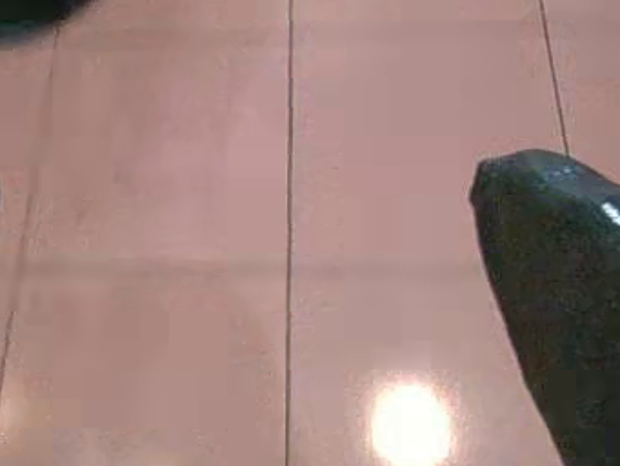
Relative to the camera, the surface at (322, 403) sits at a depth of 734 millimeters.
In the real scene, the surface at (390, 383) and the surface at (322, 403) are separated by 68 millimeters, point to point.
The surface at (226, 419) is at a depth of 730 millimeters.
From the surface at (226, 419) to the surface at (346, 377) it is 123 millimeters.
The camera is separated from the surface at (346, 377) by 741 millimeters.
